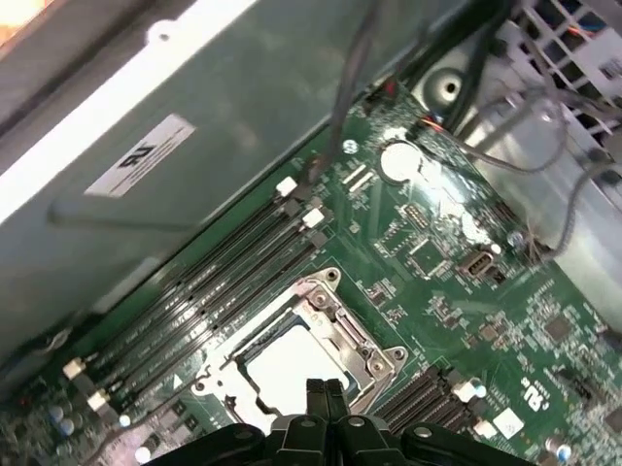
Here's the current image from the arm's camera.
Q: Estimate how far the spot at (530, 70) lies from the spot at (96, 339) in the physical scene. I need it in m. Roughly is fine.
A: It's about 0.28 m.
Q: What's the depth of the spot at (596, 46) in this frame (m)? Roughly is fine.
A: Roughly 0.17 m from the viewpoint.
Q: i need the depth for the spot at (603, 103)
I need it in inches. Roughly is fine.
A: The depth is 7 in.
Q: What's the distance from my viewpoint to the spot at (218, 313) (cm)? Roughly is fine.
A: The spot at (218, 313) sits about 21 cm away.
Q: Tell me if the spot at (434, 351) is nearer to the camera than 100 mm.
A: no
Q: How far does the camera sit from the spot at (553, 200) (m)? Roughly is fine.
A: I'd say 0.22 m.
